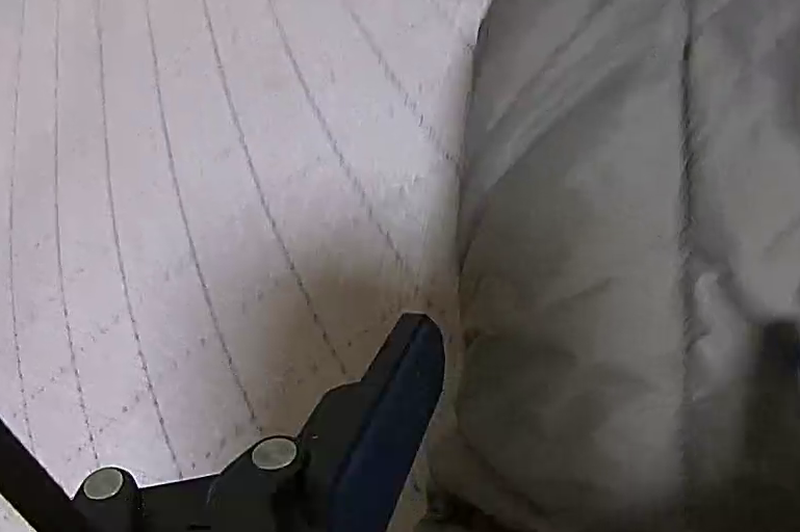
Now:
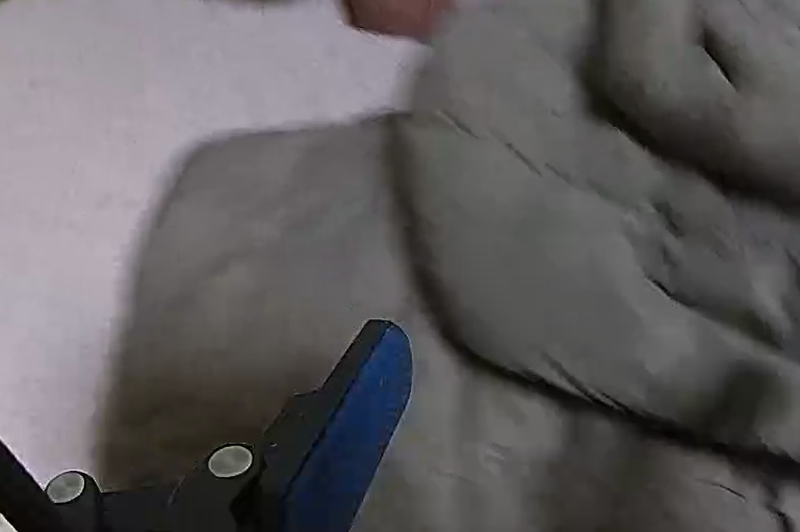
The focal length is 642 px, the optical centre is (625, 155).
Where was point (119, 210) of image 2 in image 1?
[398, 55]
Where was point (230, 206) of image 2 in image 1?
[614, 15]
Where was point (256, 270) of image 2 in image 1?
[679, 85]
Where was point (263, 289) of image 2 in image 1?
[697, 106]
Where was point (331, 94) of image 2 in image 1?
out of view
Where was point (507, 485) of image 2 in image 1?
out of view
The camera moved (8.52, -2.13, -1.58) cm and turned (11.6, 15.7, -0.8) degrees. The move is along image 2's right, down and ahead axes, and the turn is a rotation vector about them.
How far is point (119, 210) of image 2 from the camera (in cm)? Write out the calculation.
Same point in image 1: (398, 55)
Lens distortion: too large to triangulate
Depth by eye ≈ 24.0 cm
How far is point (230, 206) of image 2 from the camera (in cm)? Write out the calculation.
Same point in image 1: (614, 15)
Lens distortion: too large to triangulate
Depth by eye ≈ 19.2 cm
